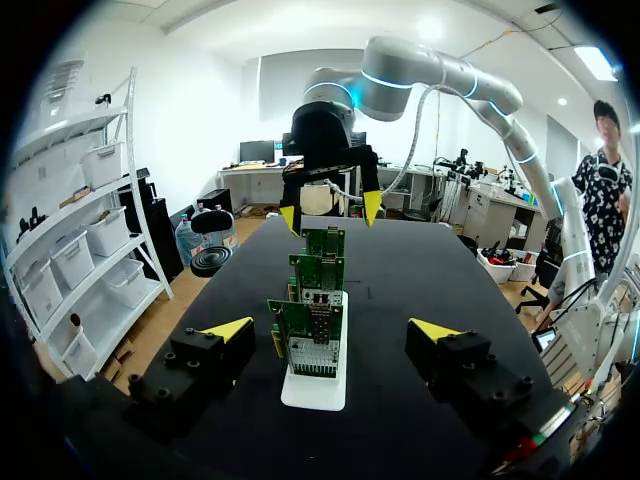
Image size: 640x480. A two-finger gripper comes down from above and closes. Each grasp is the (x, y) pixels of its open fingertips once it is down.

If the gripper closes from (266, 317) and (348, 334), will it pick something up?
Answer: Yes

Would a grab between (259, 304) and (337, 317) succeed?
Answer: No

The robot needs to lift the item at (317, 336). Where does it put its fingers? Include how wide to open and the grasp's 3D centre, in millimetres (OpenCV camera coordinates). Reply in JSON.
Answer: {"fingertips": [[261, 319], [354, 327]], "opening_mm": 85, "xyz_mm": [-21, 71, 177]}

